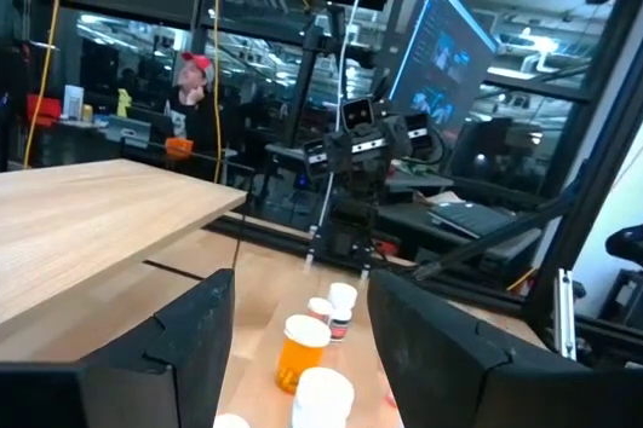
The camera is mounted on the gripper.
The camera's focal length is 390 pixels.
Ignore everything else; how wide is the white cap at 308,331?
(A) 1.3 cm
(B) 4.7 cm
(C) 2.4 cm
B
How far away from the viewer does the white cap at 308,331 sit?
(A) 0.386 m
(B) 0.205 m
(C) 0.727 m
A
